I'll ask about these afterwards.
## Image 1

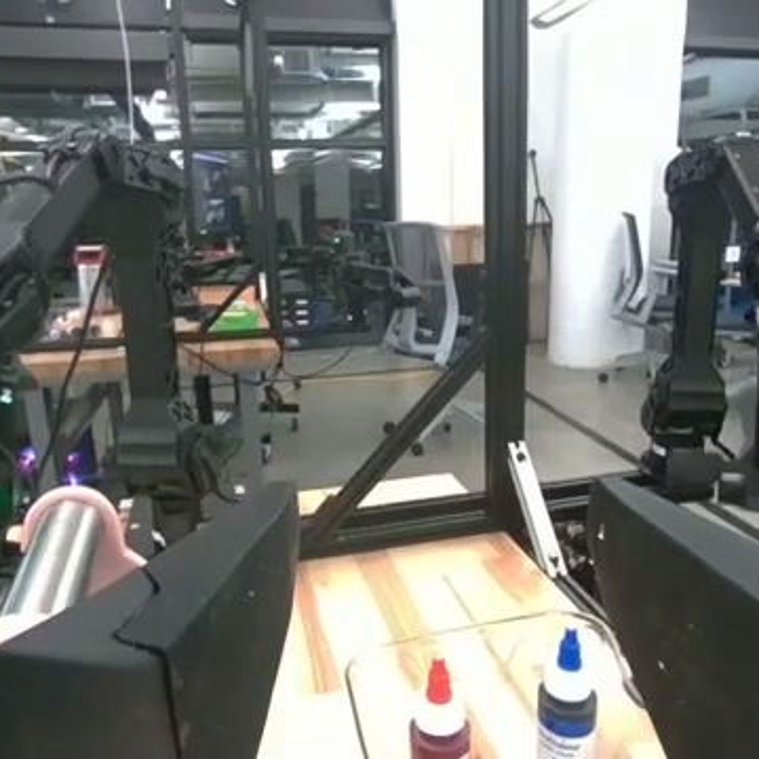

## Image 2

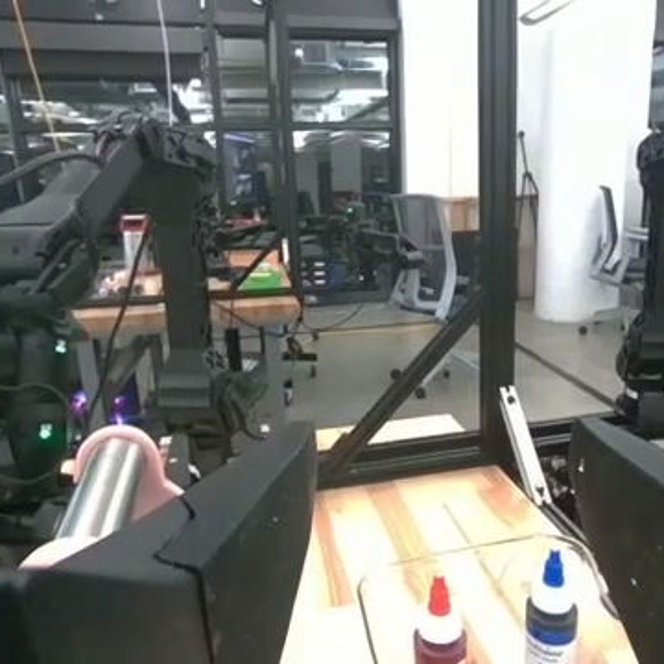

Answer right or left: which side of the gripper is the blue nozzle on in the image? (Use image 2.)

right

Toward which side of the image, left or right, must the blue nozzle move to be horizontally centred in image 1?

left

